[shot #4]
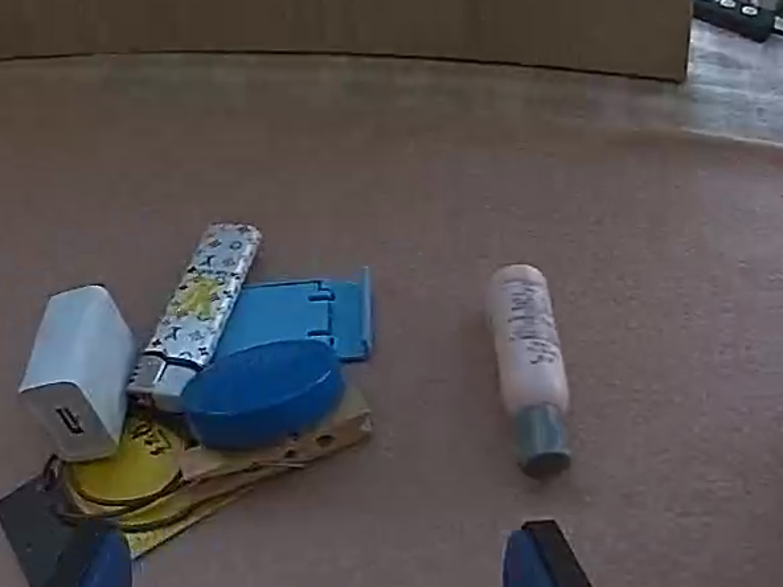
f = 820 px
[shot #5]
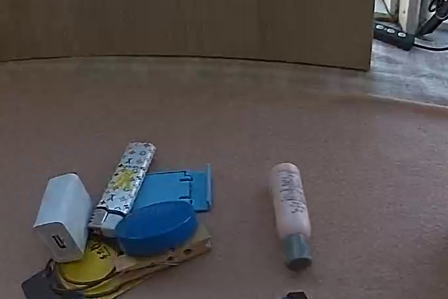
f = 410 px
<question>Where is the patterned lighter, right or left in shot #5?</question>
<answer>Left.</answer>
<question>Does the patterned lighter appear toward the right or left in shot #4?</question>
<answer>Left.</answer>
